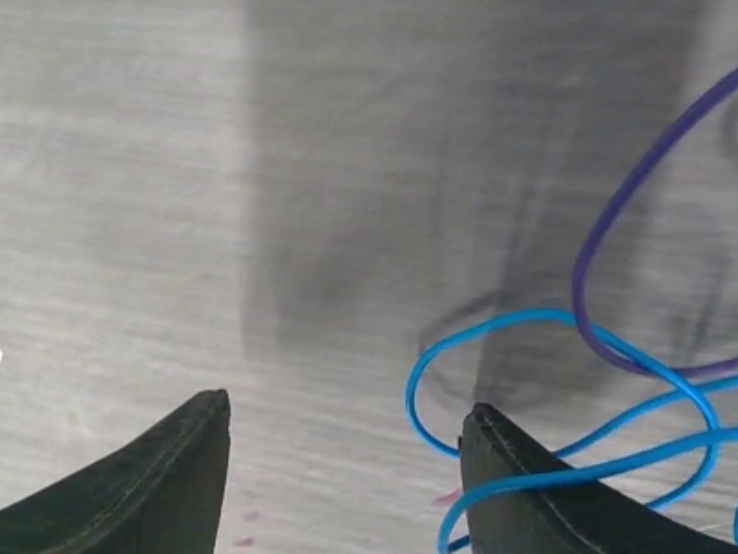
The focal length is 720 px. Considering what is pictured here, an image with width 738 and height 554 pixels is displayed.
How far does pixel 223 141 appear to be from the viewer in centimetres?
13.2

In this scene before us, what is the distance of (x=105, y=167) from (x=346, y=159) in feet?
0.17

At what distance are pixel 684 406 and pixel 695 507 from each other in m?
0.03

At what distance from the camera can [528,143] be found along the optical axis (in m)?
0.12

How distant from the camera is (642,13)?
0.10 m

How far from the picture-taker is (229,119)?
0.13 meters

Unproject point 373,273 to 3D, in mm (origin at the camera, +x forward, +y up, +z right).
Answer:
(139, 1, 1)

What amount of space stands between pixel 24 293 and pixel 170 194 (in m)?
0.06

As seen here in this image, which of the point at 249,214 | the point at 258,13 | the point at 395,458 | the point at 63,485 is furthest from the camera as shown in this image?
the point at 395,458

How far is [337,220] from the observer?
13.5 centimetres

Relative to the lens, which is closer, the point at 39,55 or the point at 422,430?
the point at 39,55

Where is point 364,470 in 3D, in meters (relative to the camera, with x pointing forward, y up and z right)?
(0.174, -0.048, -0.001)

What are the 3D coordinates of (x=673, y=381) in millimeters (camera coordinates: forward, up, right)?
(132, -19, 56)

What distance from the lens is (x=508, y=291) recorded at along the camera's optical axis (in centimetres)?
13.4

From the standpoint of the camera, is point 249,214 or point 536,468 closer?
point 536,468

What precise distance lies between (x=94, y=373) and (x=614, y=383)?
12.6 cm

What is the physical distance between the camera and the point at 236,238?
0.14 meters

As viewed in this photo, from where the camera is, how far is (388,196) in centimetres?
12.9

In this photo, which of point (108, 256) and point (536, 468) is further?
point (108, 256)

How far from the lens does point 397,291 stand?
0.461ft

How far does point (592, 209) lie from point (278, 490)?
0.12 m

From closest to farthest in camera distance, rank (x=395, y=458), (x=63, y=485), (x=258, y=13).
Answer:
(x=63, y=485) < (x=258, y=13) < (x=395, y=458)

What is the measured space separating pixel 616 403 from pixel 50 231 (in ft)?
0.41
